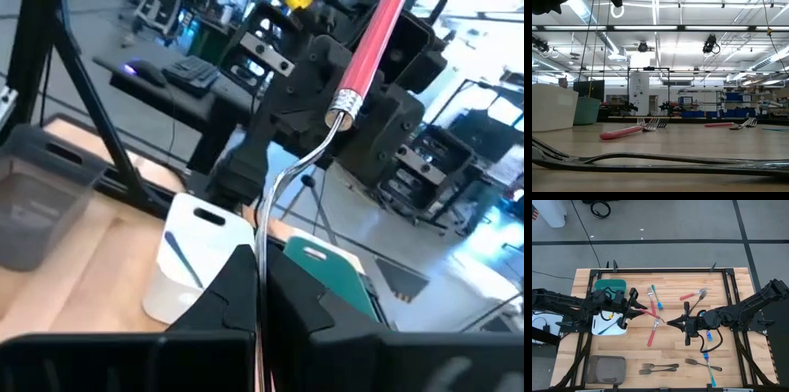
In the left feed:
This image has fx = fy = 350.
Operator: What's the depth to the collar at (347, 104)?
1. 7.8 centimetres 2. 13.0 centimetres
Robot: 2
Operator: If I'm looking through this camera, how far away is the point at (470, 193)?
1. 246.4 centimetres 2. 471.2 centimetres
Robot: 2
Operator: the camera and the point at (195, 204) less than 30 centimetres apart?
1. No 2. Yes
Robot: 1
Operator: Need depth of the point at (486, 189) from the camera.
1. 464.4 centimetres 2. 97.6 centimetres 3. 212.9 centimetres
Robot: 1
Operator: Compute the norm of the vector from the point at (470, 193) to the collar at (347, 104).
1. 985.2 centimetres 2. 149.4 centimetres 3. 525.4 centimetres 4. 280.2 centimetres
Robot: 3
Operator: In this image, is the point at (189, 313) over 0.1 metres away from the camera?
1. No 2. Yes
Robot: 1
